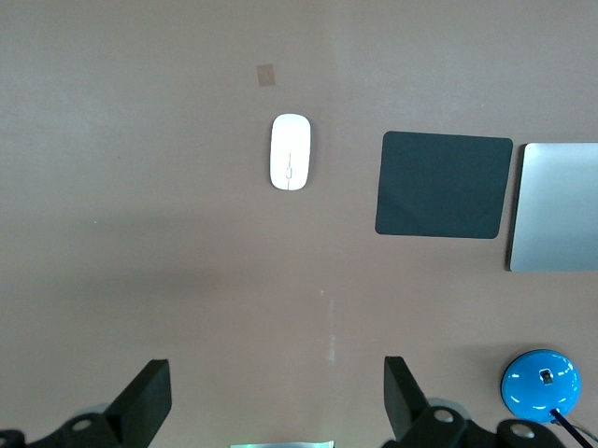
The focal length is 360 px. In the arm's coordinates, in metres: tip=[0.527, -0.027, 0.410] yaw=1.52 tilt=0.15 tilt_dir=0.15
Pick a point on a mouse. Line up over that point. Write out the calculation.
Mouse: at (291, 130)
Spot straight below the gripper: (287, 206)
Gap right in the image ≈ 0.009 m
Gap up in the image ≈ 0.116 m
Image right, in the arm's axes = (cos(yaw), sin(yaw)) = (cos(1.52), sin(1.52)) = (0.051, 0.999)
Image up, in the arm's axes = (-sin(yaw), cos(yaw)) = (-0.999, 0.051)
Move = gap right × image right + gap up × image up = 0.009 × (0.051, 0.999) + 0.116 × (-0.999, 0.051) = (-0.115, 0.015) m
New position = tip + move = (0.527, -0.027) + (-0.115, 0.015) = (0.412, -0.012) m
Length of the move = √((-0.115)² + 0.015²) = 0.116 m
Lined up to begin with (within 0.02 m)? 0.116 ≥ 0.02, so no
